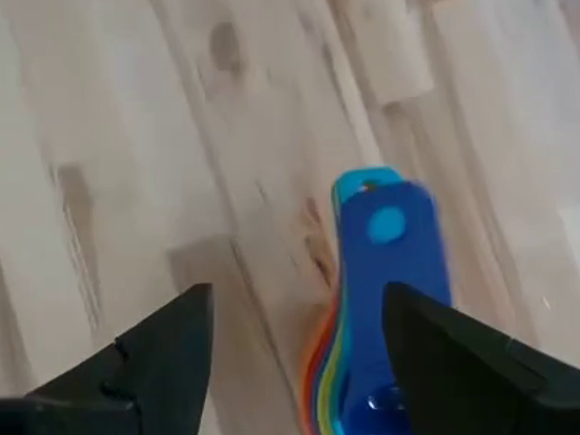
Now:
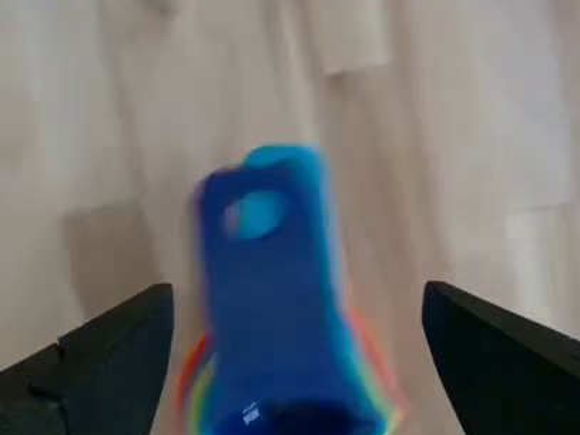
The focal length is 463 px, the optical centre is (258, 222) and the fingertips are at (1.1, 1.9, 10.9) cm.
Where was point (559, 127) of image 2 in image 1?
out of view
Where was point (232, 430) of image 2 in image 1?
[360, 416]
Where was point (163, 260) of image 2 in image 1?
[257, 279]
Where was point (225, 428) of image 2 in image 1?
[355, 415]
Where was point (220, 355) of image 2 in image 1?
[350, 347]
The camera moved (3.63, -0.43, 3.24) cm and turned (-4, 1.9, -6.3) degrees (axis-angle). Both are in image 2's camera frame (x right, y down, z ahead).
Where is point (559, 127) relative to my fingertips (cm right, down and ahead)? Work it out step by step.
Match in image 1: out of view, so can't triangulate
Depth by eye ≈ 24.1 cm
Right of the camera = (x - centre x) × depth / focal length = (559 - 258) × 24.1 / 463 = 15.7 cm
Down from the camera = (y - centre y) × depth / focal length = (127 - 222) × 24.1 / 463 = -4.9 cm
From the fingertips = (right, down, depth) - fingertips = (15.7, -4.9, 24.1) - (1.1, 1.9, 10.9) = (14.6, -6.8, 13.2) cm
Between the fingers? no
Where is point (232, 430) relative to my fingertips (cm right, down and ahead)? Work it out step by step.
Match in image 1: (360, 416)
Lens distortion: small
Corrected for the turn = (360, 416) rotated by (4, -1.9, 6.3) degrees = (322, 387)
Disparity in x = 322 - 232 = 90 px
Pixels from centre = 322 - 258 = 64 px
Depth = (focal length × move right - pixels from centre × move ahead) / disparity = (463 × 3.63 - 64 × 3.24) / 90 = (1680.69 - 207.36) / 90 = 1473.33 / 90 = 16.4 cm
Right of the camera = (x - centre x) × depth / focal length = (232 - 258) × 16.4 / 463 = -0.9 cm
Down from the camera = (y - centre y) × depth / focal length = (430 - 222) × 16.4 / 463 = 7.4 cm
From the fingertips = (right, down, depth) - fingertips = (-0.9, 7.4, 16.4) - (1.1, 1.9, 10.9) = (-2.0, 5.5, 5.5) cm
Between the fingers? no
